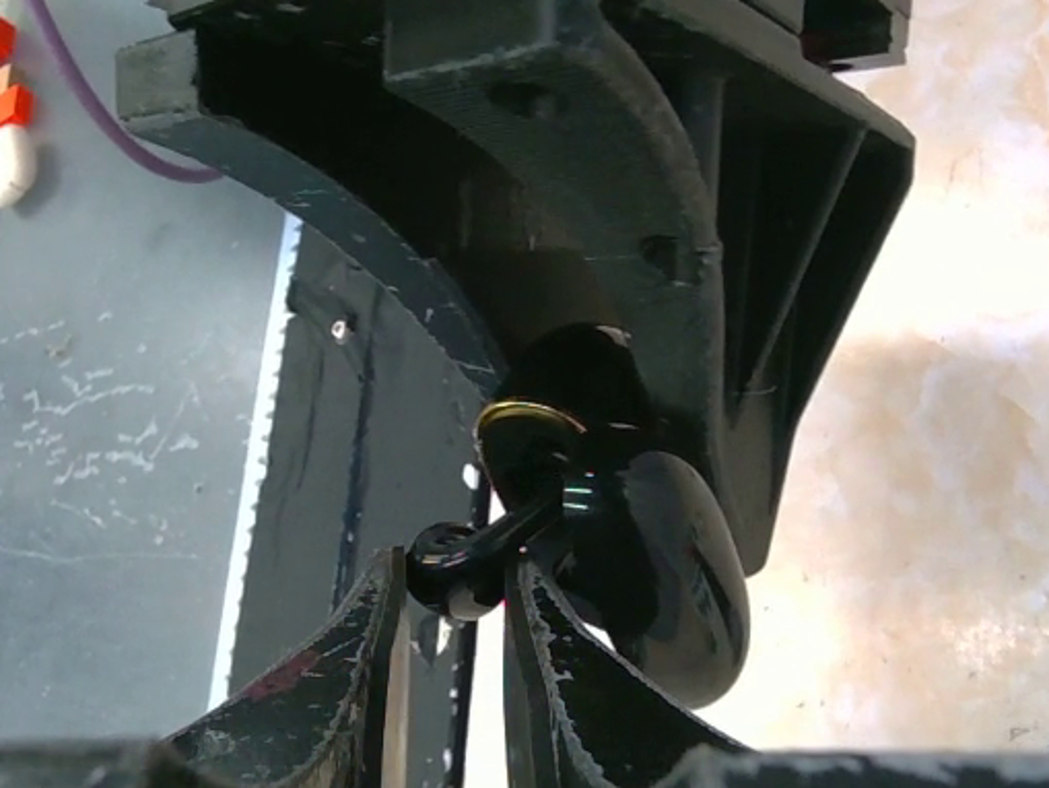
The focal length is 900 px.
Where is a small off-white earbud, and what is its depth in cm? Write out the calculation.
Position in the image: (9, 151)
Edges: (6, 126), (6, 207)
Apparent span = 207 − 126 = 81 px
Real span ≈ 5.5 cm
Distance from the camera = focal length × real span ÷ apparent span = 900 × 5.5 ÷ 81 = 61.1 cm
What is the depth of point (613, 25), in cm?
8.3
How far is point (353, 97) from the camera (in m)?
0.119
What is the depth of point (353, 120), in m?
0.119
